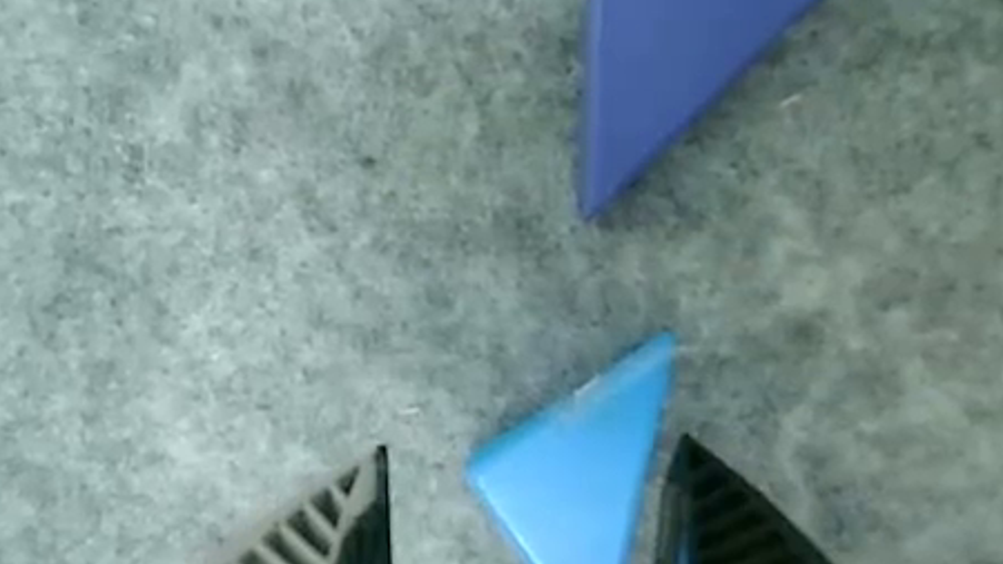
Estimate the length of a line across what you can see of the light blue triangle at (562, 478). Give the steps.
True span ≈ 2.4 cm
Endpoints: (472, 457), (639, 497)
Apparent span = √((639 − 472)² + (497 − 457)²) = 172 px
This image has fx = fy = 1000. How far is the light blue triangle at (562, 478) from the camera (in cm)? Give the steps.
Depth = focal length × true span / apparent span = 1000 × 2.4 / 172 = 14.0 cm
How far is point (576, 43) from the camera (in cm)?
13.6
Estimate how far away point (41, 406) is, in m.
0.145
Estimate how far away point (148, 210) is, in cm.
14.0
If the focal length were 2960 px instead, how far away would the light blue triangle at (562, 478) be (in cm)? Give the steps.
Depth = focal length × true span / apparent span = 2960 × 2.4 / 172 = 41.3 cm
